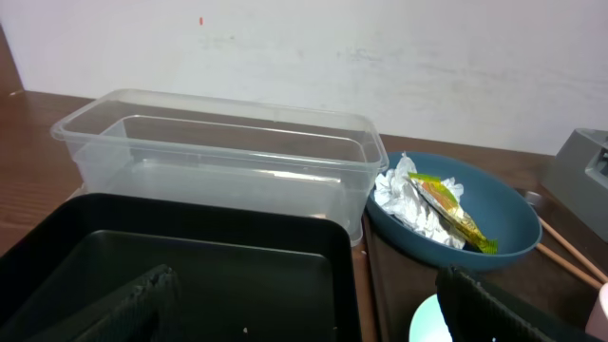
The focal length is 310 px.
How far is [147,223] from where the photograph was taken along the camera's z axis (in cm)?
31.2

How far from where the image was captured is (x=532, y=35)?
1.724ft

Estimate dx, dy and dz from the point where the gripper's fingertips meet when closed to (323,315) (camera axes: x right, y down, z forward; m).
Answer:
(0.015, 0.090, 0.168)

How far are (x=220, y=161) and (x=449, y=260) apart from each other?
0.791 ft

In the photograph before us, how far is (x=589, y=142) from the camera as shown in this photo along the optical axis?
1.479 feet

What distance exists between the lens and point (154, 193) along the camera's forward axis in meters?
0.318

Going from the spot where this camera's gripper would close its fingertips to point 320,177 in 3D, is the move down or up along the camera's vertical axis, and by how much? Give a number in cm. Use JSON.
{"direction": "up", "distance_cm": 2.8}

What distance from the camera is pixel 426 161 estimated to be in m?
0.452

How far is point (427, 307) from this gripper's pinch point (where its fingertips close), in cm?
17.9

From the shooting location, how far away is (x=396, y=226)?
31.7 centimetres

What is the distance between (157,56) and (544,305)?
2.184ft

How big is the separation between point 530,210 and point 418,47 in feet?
1.077

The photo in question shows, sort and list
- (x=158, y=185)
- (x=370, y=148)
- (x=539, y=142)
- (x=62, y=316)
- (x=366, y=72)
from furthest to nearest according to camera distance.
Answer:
(x=539, y=142), (x=366, y=72), (x=370, y=148), (x=158, y=185), (x=62, y=316)

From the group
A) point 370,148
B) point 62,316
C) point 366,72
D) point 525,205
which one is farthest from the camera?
point 366,72

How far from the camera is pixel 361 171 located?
0.288 meters

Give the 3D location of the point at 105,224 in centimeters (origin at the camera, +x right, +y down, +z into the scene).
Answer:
(-20.5, 5.4, 31.3)

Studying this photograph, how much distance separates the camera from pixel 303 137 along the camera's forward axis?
403 mm

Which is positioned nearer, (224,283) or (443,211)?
(224,283)

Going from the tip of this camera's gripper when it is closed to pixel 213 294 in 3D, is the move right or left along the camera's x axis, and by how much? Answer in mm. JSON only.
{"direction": "left", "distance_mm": 81}

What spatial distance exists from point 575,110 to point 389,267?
1.826 ft

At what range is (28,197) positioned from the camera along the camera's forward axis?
34.6cm

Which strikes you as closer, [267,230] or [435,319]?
[435,319]

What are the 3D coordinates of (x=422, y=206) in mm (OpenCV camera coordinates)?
(137, 42, 365)

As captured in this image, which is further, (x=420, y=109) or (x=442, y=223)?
(x=420, y=109)

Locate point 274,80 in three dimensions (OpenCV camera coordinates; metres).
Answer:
(-0.061, -0.171, 0.578)

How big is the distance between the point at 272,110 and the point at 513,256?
0.307 meters

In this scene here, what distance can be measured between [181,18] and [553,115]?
0.717m
